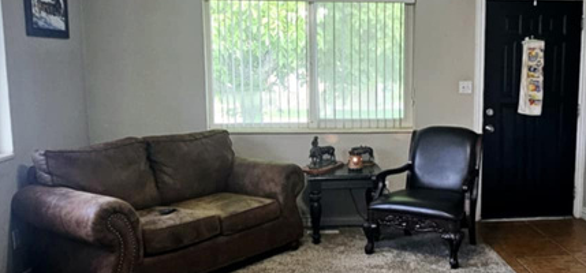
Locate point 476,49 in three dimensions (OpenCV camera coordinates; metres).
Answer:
(1.58, -0.74, 4.59)

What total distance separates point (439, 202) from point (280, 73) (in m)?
1.74

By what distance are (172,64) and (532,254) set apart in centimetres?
315

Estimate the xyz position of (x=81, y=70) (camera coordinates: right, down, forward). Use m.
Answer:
(-1.56, -0.50, 4.62)

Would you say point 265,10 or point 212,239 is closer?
point 212,239

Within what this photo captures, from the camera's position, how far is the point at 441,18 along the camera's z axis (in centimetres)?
457

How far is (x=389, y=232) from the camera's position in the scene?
4439 millimetres

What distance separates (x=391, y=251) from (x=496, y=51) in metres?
1.98

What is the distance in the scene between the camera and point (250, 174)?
422 cm

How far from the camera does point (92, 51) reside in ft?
15.4

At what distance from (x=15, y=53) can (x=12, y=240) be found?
1112 mm

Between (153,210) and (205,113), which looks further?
(205,113)

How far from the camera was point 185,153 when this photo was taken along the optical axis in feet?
13.7

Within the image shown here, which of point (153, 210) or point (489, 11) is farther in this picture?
point (489, 11)

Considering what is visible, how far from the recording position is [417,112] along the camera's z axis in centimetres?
469

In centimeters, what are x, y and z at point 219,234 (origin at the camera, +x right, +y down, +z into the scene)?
(-43, 62, 362)

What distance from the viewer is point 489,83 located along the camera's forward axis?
464 cm

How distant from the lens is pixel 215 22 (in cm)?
468

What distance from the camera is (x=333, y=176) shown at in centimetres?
429

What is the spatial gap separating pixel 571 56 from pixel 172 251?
3595mm

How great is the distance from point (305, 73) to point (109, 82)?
153 cm
